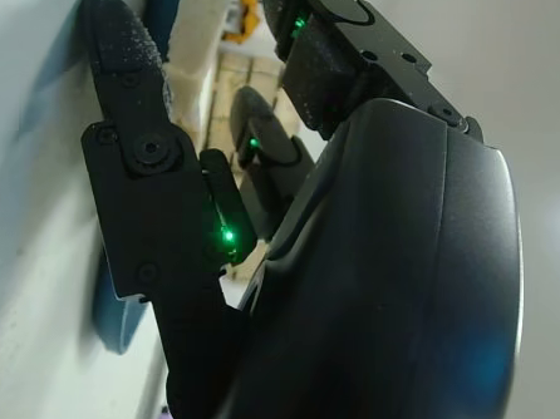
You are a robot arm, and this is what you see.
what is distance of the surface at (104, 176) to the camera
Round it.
7 centimetres.
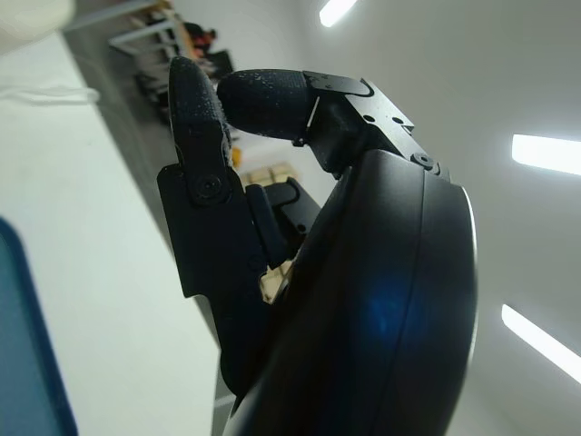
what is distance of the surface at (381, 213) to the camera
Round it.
6 centimetres.
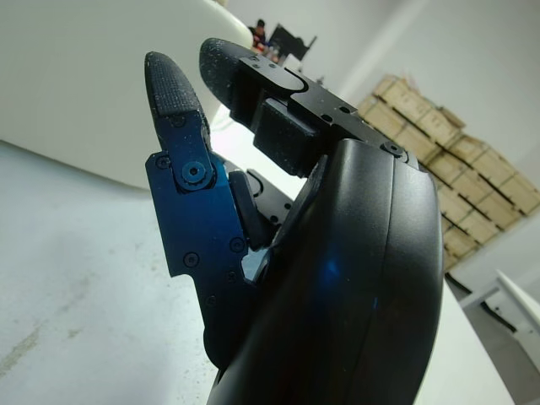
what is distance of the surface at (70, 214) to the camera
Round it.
20 centimetres.
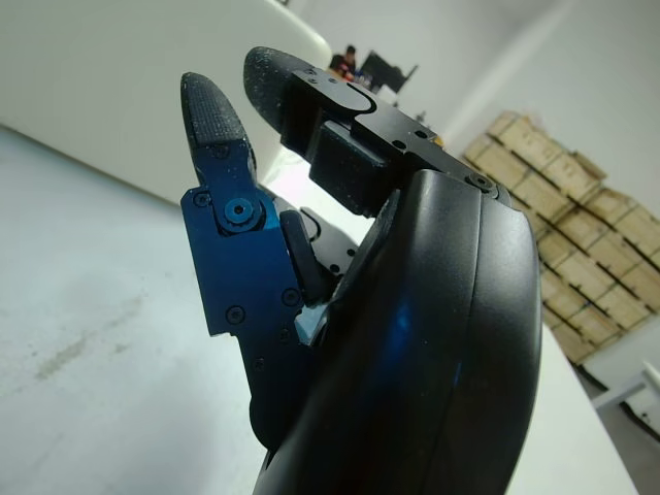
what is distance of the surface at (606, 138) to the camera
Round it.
256 centimetres.
